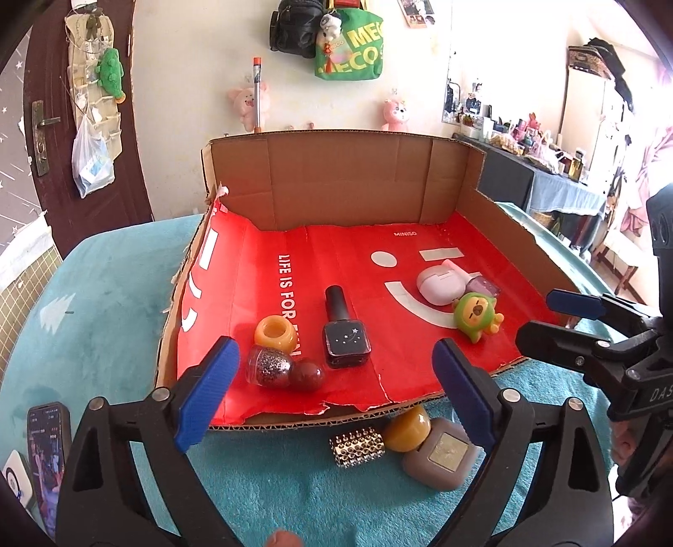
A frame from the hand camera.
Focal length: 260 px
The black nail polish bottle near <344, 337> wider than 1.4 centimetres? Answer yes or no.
Yes.
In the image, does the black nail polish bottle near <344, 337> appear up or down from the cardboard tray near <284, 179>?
Down.
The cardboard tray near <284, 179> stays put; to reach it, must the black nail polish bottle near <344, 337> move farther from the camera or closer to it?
Farther.
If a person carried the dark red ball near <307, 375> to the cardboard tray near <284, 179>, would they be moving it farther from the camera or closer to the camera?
Farther.
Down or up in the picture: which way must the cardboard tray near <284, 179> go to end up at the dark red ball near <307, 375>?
Down.
